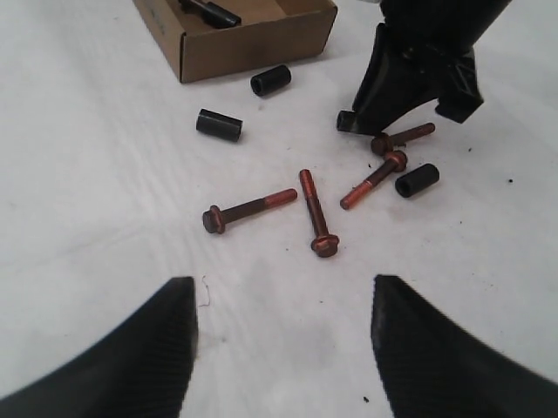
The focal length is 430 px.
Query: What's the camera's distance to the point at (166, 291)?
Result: 10.4 centimeters.
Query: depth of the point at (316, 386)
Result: 25.3 centimeters.
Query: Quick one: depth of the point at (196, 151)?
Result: 33.1 centimeters.
